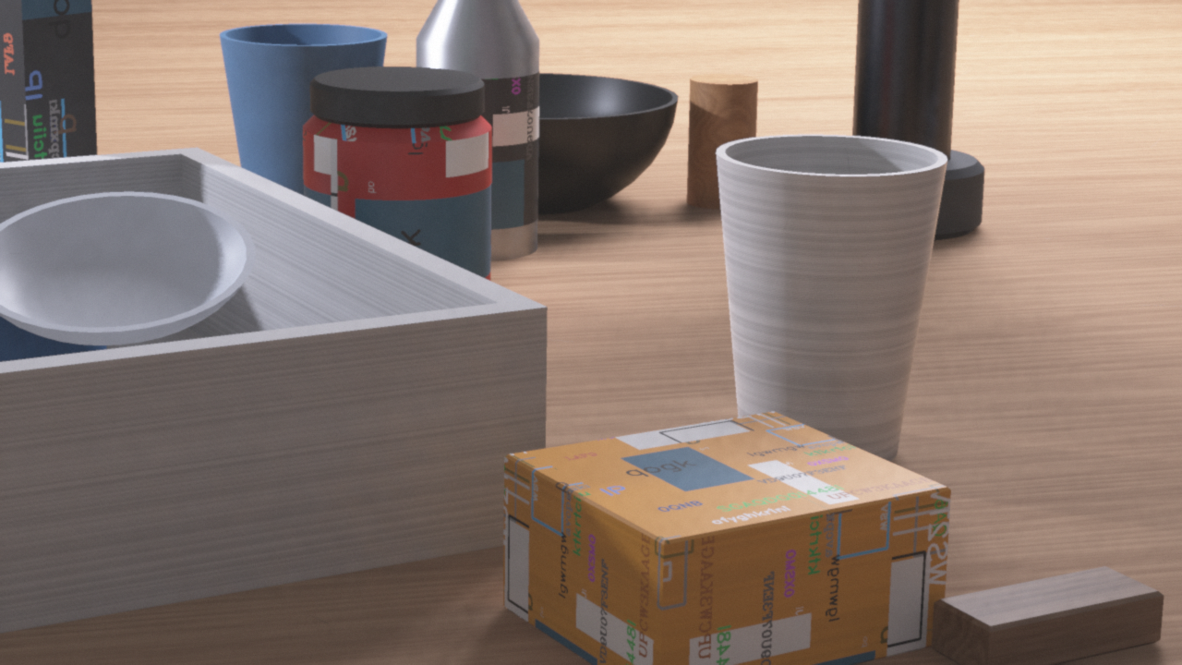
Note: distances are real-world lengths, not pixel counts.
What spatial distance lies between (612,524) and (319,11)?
144.6 cm

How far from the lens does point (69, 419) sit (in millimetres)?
664

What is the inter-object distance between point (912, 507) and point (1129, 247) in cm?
56.0

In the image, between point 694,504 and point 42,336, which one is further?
point 42,336

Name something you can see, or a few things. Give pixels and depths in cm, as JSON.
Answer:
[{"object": "cylinder", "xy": [715, 126], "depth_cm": 124.1}, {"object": "block", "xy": [1048, 620], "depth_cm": 65.2}]

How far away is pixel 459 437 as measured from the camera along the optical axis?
728 millimetres

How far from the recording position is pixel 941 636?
66.2 cm

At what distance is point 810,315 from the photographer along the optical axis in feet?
2.63

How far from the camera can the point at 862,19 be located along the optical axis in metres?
1.19

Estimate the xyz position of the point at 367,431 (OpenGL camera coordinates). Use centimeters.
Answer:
(-6.6, -3.0, -71.2)

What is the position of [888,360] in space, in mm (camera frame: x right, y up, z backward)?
(101, -10, -815)

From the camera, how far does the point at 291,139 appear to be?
118.2 cm

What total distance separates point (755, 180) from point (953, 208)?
405 mm

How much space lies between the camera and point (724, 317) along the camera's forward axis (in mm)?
1030

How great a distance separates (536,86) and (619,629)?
0.53 m

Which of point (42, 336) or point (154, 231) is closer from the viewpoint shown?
point (42, 336)

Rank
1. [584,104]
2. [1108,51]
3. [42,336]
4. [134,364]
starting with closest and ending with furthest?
1. [134,364]
2. [42,336]
3. [584,104]
4. [1108,51]

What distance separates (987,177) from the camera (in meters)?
1.35
